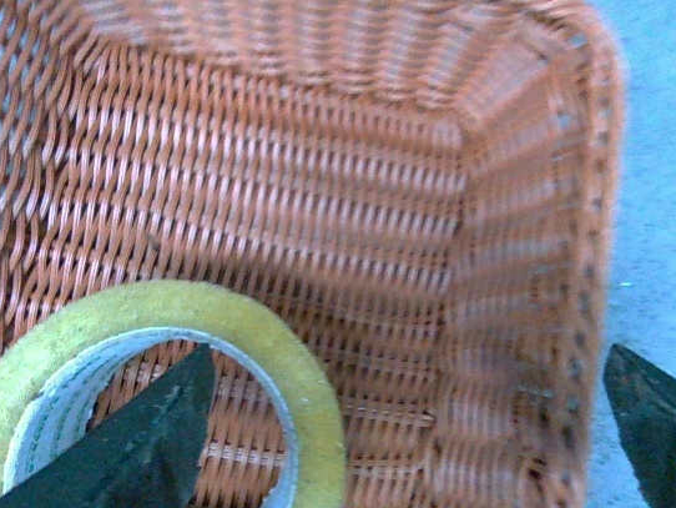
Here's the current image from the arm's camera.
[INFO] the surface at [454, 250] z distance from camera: 21.7 centimetres
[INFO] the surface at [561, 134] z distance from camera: 17.7 centimetres
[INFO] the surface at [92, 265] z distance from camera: 20.2 centimetres
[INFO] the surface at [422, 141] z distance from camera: 22.4 centimetres
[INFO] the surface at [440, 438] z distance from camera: 19.5 centimetres
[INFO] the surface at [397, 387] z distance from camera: 20.6 centimetres
